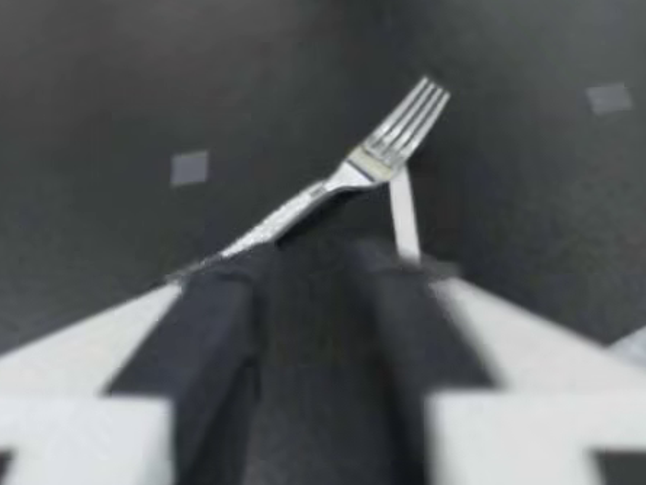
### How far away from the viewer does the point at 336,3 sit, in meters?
0.561 metres

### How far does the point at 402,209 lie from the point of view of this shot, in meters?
0.445 metres

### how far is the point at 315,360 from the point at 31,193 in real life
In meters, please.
0.202 metres

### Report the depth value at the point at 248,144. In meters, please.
0.494 metres

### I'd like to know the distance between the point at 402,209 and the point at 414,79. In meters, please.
0.094 metres

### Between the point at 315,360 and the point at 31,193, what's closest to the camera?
the point at 315,360

